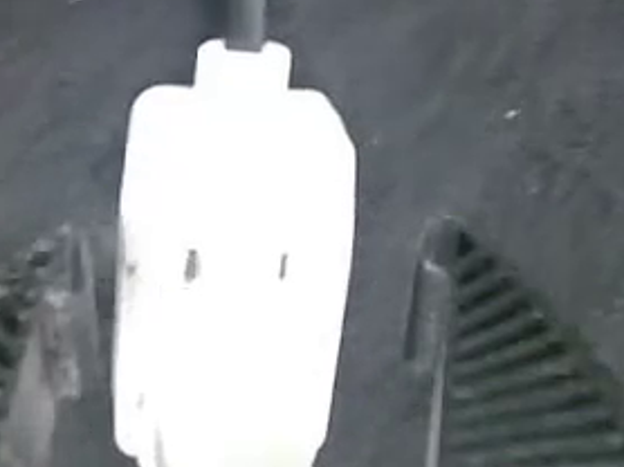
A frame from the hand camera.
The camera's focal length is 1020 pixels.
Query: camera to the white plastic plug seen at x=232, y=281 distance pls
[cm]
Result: 12.2 cm
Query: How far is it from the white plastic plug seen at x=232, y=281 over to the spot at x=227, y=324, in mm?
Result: 5 mm
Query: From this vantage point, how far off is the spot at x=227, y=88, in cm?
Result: 12.7 cm
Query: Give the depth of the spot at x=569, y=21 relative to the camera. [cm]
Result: 14.3 cm
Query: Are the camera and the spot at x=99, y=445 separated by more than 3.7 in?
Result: Yes
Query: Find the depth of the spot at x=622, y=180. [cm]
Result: 15.6 cm
